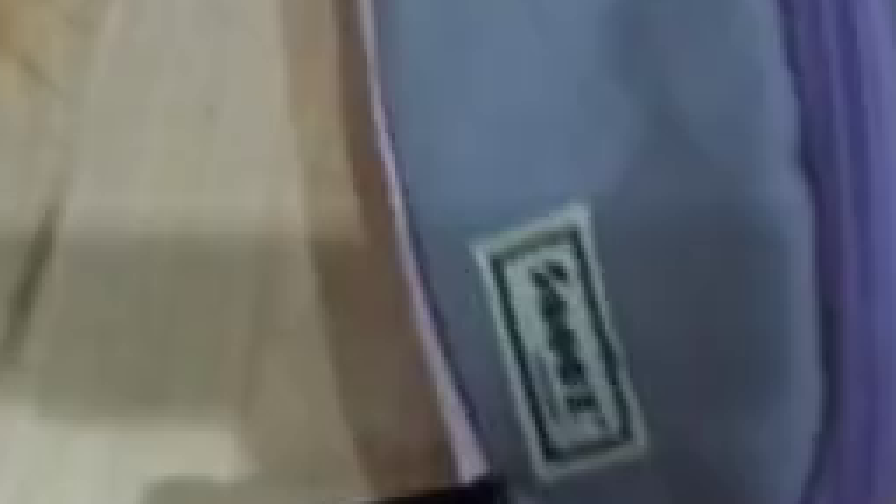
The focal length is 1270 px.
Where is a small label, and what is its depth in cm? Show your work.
Location: (565, 369)
Endpoints: (530, 225), (593, 465)
Span in the image = sqrt((593 - 530)**2 + (465 - 225)**2) = 248 px
Actual span ~ 4.0 cm
Depth = focal length * actual span / span in the image = 1270 * 4.0 / 248 = 20.5 cm
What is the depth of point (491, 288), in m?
0.208
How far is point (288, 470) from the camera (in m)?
0.243
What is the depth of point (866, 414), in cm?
17.6
